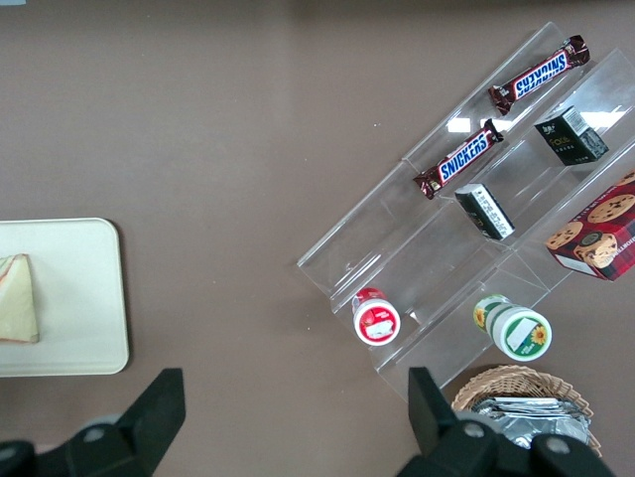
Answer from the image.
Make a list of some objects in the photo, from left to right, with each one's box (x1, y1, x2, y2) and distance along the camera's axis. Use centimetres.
clear plastic organizer: [299, 24, 635, 398]; 61.7 cm
white bottle: [352, 288, 401, 346]; 42.6 cm
snickers chocolate bar: [414, 119, 503, 199]; 52.8 cm
wicker basket: [451, 366, 601, 457]; 62.4 cm
snickers chocolate bar: [455, 184, 515, 240]; 45.2 cm
white bottle: [473, 295, 553, 362]; 38.0 cm

